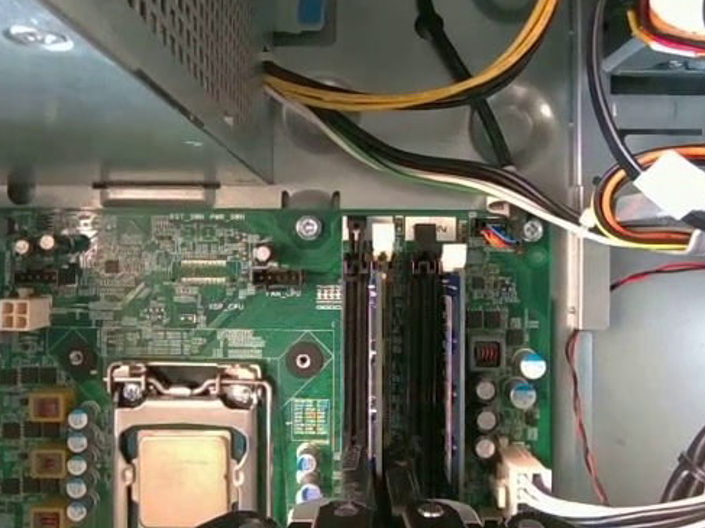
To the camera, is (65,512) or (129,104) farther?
(65,512)

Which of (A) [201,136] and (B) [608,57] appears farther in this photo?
(B) [608,57]

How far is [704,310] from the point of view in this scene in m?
0.203

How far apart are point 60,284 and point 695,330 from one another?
0.716ft

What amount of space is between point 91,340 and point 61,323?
0.012 m

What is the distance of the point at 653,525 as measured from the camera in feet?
0.460

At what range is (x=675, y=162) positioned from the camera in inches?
4.42

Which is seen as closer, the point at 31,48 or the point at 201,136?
the point at 31,48

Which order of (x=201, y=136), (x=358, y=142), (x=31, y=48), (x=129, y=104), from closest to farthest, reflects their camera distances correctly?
(x=31, y=48), (x=129, y=104), (x=201, y=136), (x=358, y=142)

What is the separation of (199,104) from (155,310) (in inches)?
4.01

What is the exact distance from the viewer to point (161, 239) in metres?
0.188

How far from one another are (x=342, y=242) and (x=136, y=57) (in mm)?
119

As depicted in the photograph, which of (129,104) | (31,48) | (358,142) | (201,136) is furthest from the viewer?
(358,142)

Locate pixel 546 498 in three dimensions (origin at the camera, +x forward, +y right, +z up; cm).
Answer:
(15.9, 5.3, -6.4)

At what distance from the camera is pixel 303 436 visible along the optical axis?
0.616 feet

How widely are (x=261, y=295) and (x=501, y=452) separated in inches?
3.50

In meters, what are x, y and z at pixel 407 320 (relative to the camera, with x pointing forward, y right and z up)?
(0.173, 0.016, -0.017)

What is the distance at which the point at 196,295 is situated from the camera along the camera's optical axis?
0.188 metres

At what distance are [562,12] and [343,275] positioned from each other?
11.8cm

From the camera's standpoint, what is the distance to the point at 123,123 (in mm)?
101

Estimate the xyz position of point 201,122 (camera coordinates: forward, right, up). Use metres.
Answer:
(0.106, -0.028, 0.027)

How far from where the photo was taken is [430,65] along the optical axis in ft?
0.644

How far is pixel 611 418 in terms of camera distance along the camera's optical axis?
0.203 meters
